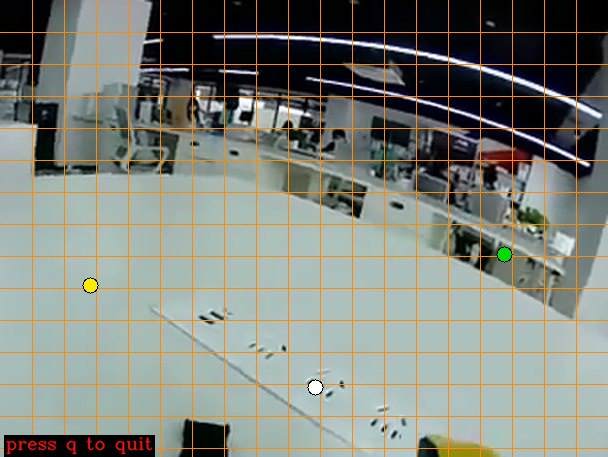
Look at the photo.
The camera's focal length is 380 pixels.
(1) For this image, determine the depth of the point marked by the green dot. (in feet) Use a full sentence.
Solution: By my estimate, the point marked by the green dot is 12.8 ft from the camera.
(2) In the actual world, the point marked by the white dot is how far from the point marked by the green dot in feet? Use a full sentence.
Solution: The distance separating the point marked by the white dot and the point marked by the green dot is roughly 14.3 ft.
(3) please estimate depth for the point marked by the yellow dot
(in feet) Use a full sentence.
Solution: The depth of the point marked by the yellow dot is 0.7 ft.
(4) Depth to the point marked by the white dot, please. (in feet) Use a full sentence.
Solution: In this image, the depth of the point marked by the white dot is roughly 0.6 ft.
